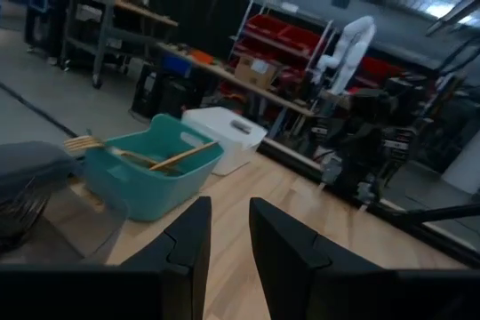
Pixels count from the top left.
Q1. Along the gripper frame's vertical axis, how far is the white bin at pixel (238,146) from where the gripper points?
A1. 9.8 cm down.

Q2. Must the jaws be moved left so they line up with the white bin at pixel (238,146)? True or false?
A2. False.

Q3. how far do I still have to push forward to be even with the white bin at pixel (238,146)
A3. Approx. 41.7 cm.

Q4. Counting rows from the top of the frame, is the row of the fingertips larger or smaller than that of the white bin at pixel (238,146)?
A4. Larger.

